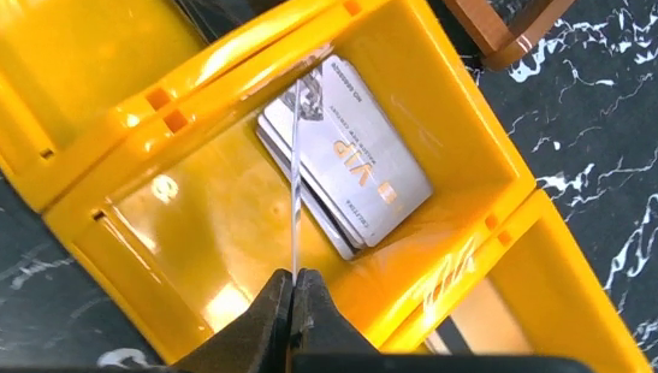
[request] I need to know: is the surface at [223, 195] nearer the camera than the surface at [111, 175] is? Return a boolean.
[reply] false
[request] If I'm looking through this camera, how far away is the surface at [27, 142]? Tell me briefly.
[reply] The surface at [27, 142] sits about 19.5 centimeters away.
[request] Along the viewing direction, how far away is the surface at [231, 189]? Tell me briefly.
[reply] I'd estimate 26.6 centimeters.
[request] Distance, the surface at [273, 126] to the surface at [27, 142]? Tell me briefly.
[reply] Estimated: 11.1 centimeters.
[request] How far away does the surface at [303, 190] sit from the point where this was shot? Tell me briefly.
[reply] The surface at [303, 190] sits about 27.4 centimeters away.
